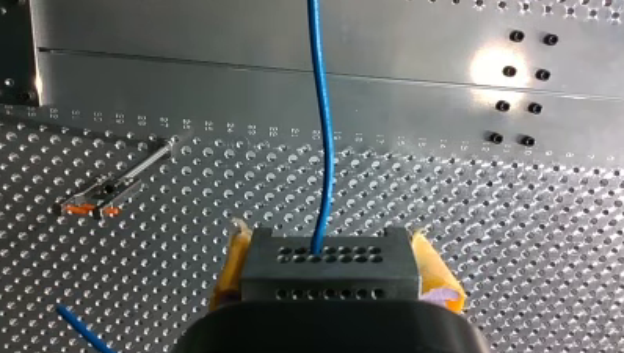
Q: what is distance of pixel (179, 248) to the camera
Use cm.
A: 47.5
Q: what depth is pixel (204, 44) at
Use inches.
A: 16.4
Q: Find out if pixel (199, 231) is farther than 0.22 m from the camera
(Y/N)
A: Y
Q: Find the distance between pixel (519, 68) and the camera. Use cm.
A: 42.1
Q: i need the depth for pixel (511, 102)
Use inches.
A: 16.9
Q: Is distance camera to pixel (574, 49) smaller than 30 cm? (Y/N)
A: N
